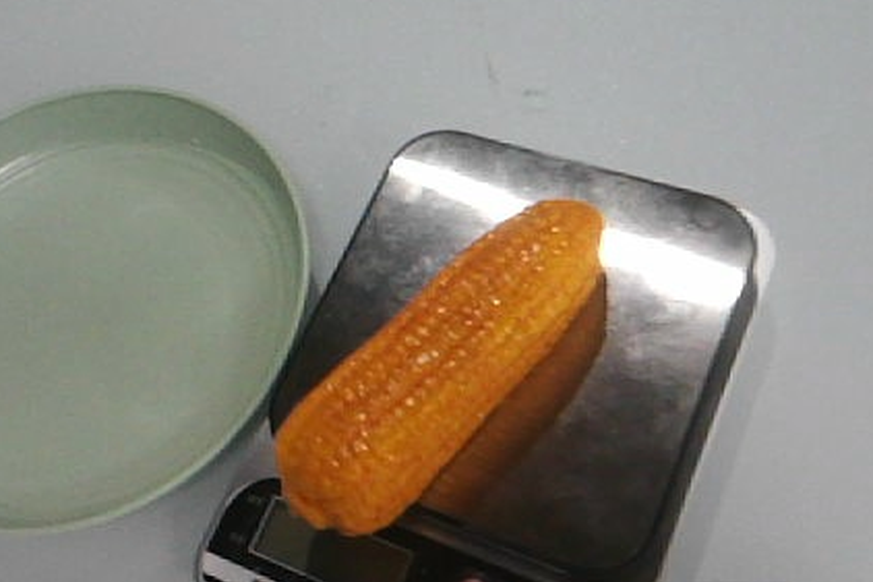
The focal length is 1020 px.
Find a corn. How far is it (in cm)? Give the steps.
Position in the image: (363, 446)
Endpoints: (298, 512), (598, 211)
Size in pixels = √((598 − 298)² + (512 − 211)²) = 425 px
Physical size ≈ 13.6 cm
Distance = focal length × physical size / size in pixels = 1020 × 13.6 / 425 = 32.6 cm
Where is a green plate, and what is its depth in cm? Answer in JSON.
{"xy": [73, 307], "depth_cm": 42.2}
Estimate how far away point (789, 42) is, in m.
0.421
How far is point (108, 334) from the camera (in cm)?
41.4
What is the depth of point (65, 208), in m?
0.441
